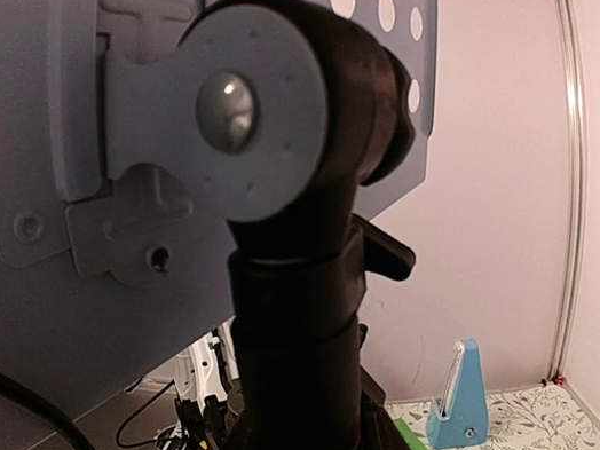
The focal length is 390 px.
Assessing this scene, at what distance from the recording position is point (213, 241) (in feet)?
0.33

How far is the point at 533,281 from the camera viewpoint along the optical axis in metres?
0.75

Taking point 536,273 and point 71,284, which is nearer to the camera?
point 71,284

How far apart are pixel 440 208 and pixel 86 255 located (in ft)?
2.47

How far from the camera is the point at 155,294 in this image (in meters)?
0.09

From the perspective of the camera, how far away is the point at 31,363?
64 millimetres

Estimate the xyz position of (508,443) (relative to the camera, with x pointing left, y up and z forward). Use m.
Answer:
(-0.380, -0.401, 0.565)

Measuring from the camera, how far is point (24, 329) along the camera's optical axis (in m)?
0.06

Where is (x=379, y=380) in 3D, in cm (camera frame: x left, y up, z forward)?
(-18.0, -35.6, 83.1)

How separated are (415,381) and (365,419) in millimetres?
843

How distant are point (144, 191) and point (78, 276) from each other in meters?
0.02

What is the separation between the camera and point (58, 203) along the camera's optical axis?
0.207ft

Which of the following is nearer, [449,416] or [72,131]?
[72,131]

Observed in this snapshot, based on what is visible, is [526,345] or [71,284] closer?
[71,284]

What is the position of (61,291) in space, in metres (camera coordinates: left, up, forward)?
(0.048, -0.013, 0.068)

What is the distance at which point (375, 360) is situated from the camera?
0.82 meters

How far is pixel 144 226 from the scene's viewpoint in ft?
0.26

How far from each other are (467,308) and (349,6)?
78.0 centimetres

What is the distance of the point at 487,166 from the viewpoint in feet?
2.37

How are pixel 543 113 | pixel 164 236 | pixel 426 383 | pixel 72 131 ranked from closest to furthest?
pixel 72 131, pixel 164 236, pixel 543 113, pixel 426 383

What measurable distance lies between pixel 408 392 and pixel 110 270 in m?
0.89

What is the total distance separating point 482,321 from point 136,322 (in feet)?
2.77

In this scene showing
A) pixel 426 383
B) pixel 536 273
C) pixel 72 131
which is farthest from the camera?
pixel 426 383
